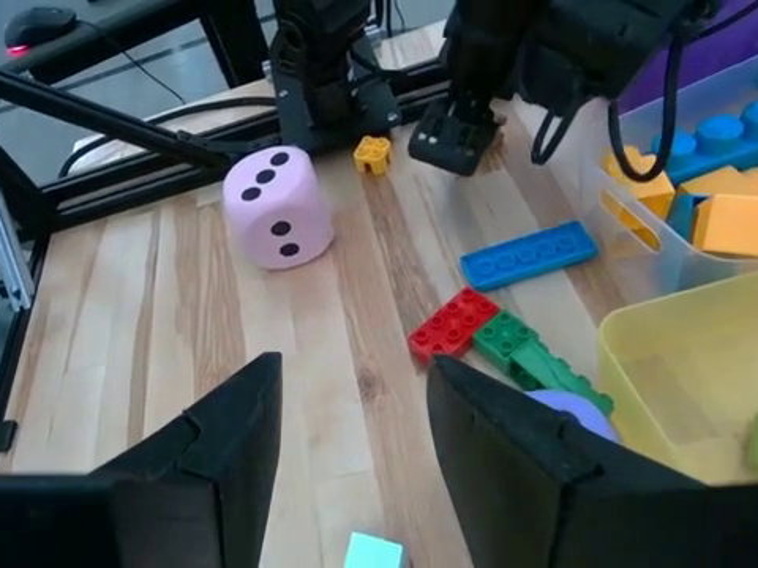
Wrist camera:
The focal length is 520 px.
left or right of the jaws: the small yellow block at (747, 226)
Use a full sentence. Compared with the jaws, the small yellow block at (747, 226) is off to the right.
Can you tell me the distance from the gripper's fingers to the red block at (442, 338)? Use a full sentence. The distance from the fingertips to the red block at (442, 338) is 27.4cm.
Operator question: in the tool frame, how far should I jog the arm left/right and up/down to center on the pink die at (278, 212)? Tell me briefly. Shift 3.7cm to the left and 3.4cm down.
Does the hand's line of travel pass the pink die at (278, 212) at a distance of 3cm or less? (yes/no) No
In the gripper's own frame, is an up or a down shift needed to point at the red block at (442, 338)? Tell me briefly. Shift down.
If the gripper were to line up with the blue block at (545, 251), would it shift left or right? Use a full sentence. In this image, the blue block at (545, 251) sits on the gripper's right.
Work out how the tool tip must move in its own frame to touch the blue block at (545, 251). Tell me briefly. Go 17.2cm to the right, 5.9cm down and 28.7cm forward.
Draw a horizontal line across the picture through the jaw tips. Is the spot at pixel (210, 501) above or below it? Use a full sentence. In the picture, the spot at pixel (210, 501) is below the jaw tips.
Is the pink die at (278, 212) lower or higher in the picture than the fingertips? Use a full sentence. The pink die at (278, 212) is higher in the picture.
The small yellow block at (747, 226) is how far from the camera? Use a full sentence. From the viewpoint of this photo, the small yellow block at (747, 226) is 27.3cm away.
